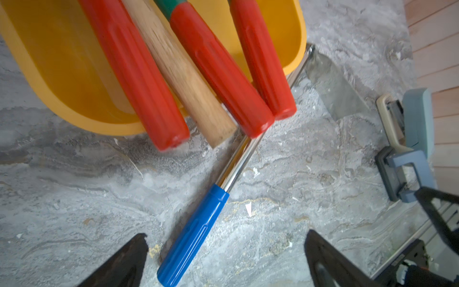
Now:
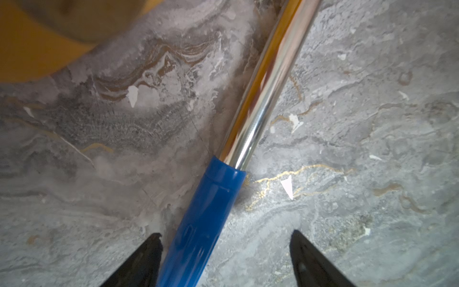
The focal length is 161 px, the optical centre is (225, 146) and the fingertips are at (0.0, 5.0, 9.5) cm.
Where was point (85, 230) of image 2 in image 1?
[124, 219]
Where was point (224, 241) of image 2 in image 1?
[208, 239]
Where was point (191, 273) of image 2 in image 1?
[190, 253]
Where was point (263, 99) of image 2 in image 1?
[242, 158]
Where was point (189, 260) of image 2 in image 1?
[193, 241]
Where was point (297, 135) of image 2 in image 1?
[256, 179]
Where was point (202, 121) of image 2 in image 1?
[208, 163]
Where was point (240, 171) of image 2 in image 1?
[227, 193]
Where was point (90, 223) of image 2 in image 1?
[129, 215]
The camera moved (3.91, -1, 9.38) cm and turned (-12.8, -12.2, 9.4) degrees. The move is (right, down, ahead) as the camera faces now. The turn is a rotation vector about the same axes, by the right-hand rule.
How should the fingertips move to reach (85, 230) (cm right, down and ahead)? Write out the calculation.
Match in image 1: (124, 219)
Lens distortion: small
With the camera's turn undone = (124, 219) rotated by (12.8, 12.2, -9.4) degrees = (180, 185)
Parallax in x = 180 - 85 = 95 px
Pixels from centre = 180 - 225 = -45 px
Depth = (focal length * move right - pixels from centre * move ahead) / parallax = (161 * 3.91 - (-45) * 9.38) / 95 = (629.51 - (-422.1)) / 95 = 1051.61 / 95 = 11.1 cm
Right of the camera ~ -9.7 cm
Down from the camera ~ 5.4 cm
Offset = (right, down, depth) - fingertips = (-9.7, 5.4, 11.1) - (0.0, 5.0, 9.5) = (-9.7, 0.4, 1.6) cm
Between the fingers? no
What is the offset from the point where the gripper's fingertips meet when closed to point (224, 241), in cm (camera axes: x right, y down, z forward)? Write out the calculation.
Match in image 1: (208, 239)
Lens distortion: small
With the camera's turn undone = (208, 239) rotated by (12.8, 12.2, -9.4) degrees = (254, 195)
Parallax in y = 195 - 241 = -46 px
Pixels from centre = 195 - 146 = 49 px
Depth = (focal length * move down - pixels from centre * move ahead) / parallax = (161 * (-1) - 49 * 9.38) / (-46) = (-161 - 459.62) / (-46) = -620.62 / (-46) = 13.5 cm
Right of the camera ~ -0.1 cm
Down from the camera ~ 7.4 cm
Offset = (right, down, depth) - fingertips = (-0.1, 7.4, 13.5) - (0.0, 5.0, 9.5) = (-0.1, 2.4, 4.0) cm
Between the fingers? no
